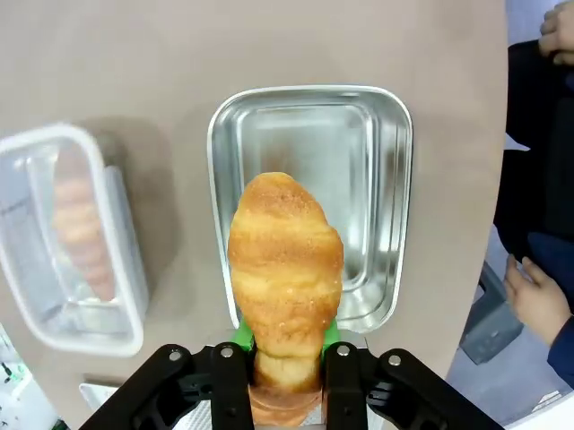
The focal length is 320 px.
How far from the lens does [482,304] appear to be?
3.212ft

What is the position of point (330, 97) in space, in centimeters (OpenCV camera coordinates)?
(2.9, -8.6, 21.3)

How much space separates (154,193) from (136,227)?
1.44 inches

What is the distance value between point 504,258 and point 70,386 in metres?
1.699

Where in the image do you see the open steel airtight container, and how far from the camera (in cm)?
[386, 179], 23.0 cm

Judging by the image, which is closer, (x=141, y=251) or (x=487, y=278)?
(x=141, y=251)

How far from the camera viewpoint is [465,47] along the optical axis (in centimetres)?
21.7

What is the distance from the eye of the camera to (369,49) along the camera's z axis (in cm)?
21.9

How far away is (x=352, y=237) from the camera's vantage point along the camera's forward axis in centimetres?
27.5

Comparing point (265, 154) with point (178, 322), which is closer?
point (265, 154)

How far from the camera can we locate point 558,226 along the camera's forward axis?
0.320 meters

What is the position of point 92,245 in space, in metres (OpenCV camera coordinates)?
(-0.150, 0.019, 0.220)

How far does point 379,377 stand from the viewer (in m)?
0.091

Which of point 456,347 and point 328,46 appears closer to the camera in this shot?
point 328,46

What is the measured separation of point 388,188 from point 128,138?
0.206m

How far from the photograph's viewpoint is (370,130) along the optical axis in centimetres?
23.5

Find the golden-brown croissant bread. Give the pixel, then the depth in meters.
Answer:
(285, 260), 0.107 meters

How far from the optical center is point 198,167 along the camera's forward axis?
24.8 cm

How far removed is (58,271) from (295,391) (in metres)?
0.287
